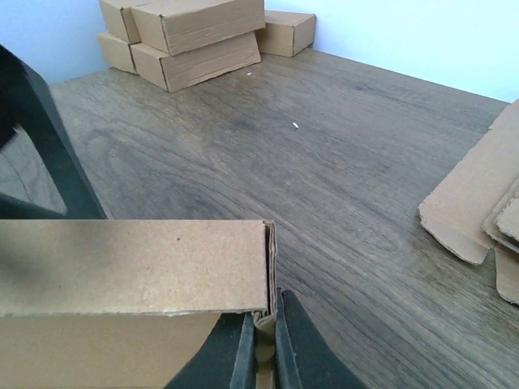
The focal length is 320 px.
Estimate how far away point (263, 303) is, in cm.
7.1
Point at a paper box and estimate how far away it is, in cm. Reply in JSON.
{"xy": [186, 69], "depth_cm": 47.6}
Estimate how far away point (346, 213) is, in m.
0.28
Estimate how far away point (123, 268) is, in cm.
7.8
